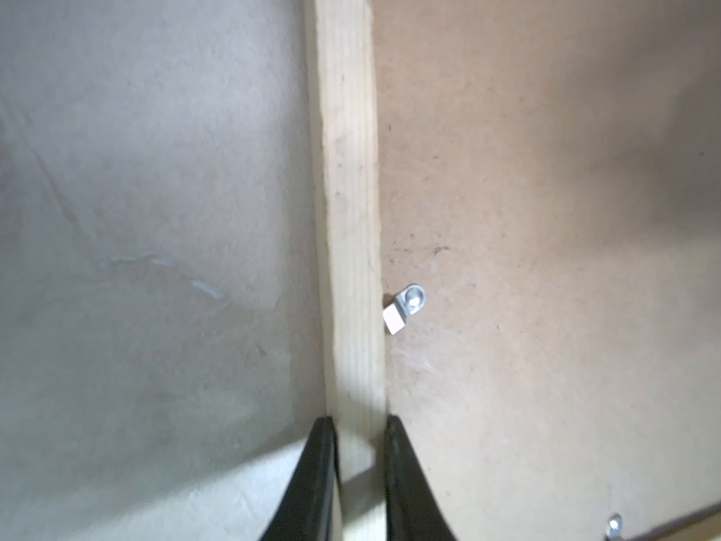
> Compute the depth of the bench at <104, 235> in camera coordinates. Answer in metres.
approximately 0.070 metres
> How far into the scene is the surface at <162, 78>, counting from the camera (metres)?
approximately 0.068 metres
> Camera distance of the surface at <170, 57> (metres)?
approximately 0.067 metres
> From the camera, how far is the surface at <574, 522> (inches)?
approximately 5.2 inches
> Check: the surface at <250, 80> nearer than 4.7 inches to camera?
yes
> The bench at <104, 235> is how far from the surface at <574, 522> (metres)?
approximately 0.195 metres
